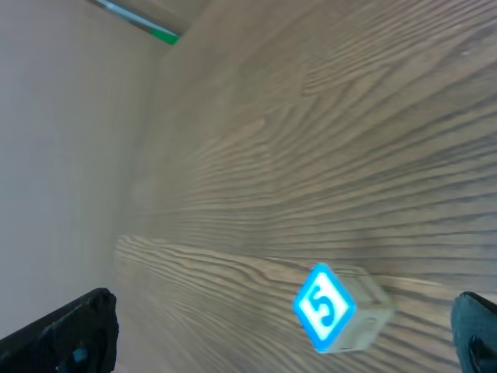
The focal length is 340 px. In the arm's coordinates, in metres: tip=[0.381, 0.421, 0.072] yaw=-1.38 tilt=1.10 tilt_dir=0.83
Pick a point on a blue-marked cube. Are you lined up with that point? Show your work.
Blue-marked cube: pixel (342, 304)
Where the gripper would land if lowered straight down: (434, 310)
Error right in the image ≈ -0.026 m
Error up in the image ≈ 0.003 m
Image right, in the arm's axes = (cos(yaw), sin(yaw)) = (cos(-1.38), sin(-1.38)) = (0.190, -0.982)
Image up, in the arm's axes = (-sin(yaw), cos(yaw)) = (0.982, 0.190)
Move = error right · image right + error up · image up = -0.026 · (0.190, -0.982) + 0.003 · (0.982, 0.190) = (-0.002, 0.026) m
Target = tip + move = (0.381, 0.421) + (-0.002, 0.026) = (0.379, 0.447) m
Distance to move = √((-0.002)² + 0.026²) = 0.026 m
Lined up (within 0.02 m)? 0.026 ≥ 0.02, so no
